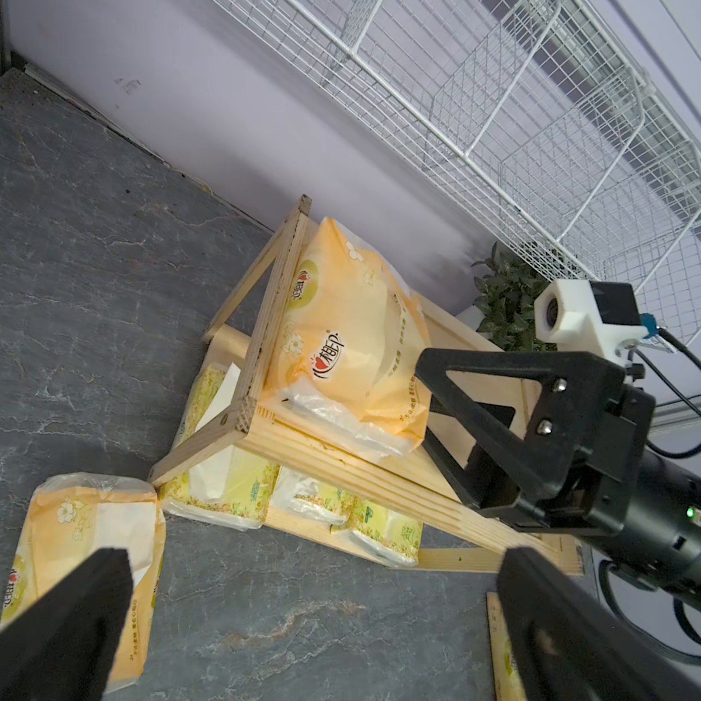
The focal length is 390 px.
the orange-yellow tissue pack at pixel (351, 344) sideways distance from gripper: right by 2.6 cm
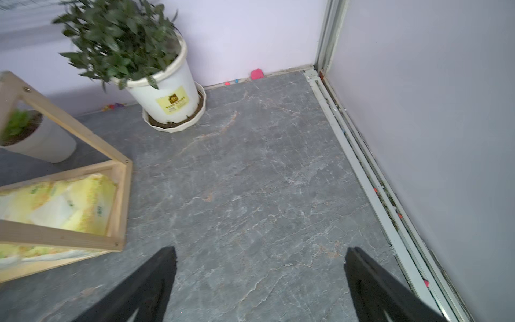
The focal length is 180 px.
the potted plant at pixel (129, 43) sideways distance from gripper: left by 22.5 cm
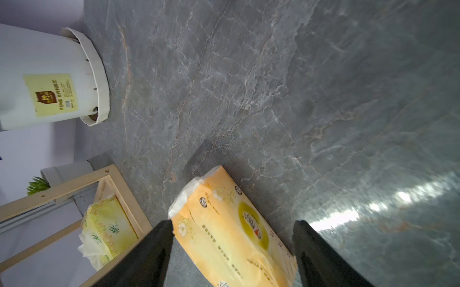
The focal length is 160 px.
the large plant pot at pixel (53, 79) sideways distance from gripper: left by 27.2 cm
